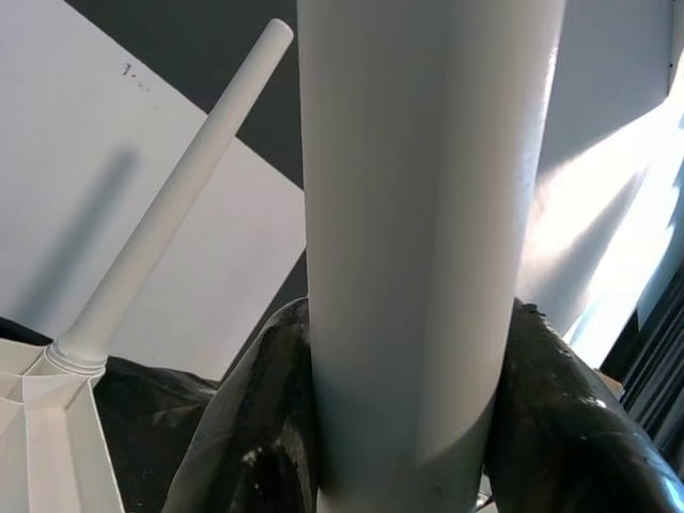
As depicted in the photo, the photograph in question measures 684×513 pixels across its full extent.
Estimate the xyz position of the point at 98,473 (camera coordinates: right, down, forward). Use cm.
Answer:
(-17.2, 15.1, 29.4)

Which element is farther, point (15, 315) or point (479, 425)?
point (15, 315)

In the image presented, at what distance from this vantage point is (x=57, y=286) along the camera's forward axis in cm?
45.8

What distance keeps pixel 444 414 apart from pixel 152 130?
0.49 metres

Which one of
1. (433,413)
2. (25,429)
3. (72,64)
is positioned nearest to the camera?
(433,413)

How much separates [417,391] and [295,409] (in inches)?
0.69

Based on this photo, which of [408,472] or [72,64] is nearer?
[408,472]

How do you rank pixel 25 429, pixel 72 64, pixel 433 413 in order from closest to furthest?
pixel 433 413, pixel 25 429, pixel 72 64

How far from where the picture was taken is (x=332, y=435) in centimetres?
6.8

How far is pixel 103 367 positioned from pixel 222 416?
40.1 centimetres

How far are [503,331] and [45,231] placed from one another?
19.60 inches

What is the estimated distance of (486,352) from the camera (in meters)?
0.06

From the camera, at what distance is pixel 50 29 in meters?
0.38

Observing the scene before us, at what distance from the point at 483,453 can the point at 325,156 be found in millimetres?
53

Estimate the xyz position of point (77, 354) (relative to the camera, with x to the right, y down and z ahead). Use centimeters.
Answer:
(-23.4, 8.5, 36.8)

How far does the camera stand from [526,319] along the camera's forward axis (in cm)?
7.2

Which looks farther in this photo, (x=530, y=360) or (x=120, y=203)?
(x=120, y=203)

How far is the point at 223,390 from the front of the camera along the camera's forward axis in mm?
64

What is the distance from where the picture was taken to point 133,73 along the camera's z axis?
0.44 metres

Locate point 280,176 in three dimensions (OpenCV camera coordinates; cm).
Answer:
(-9.7, -11.3, 61.9)

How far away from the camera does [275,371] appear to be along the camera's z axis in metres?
0.06

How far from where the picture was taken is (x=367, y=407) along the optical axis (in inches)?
2.47

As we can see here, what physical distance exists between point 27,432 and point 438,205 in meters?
0.36
